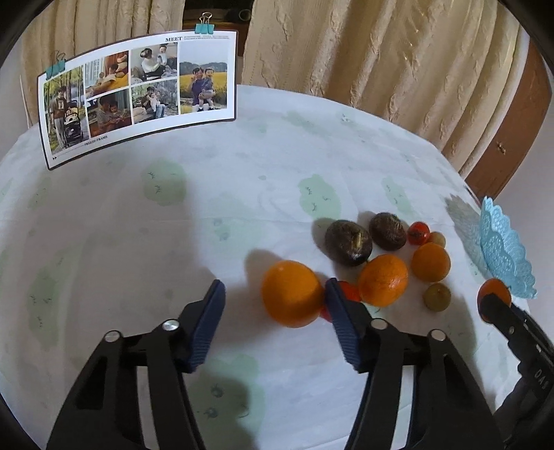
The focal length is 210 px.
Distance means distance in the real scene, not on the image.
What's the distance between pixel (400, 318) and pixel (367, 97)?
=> 71.2 cm
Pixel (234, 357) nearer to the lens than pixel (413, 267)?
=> yes
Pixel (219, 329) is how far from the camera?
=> 11.5 cm
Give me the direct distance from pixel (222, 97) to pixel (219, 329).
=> 27.7 cm
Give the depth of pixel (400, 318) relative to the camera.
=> 13.9 cm
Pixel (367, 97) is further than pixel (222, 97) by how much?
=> 33.0 cm
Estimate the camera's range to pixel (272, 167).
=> 22.0 cm
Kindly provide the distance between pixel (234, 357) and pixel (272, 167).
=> 18.2 cm
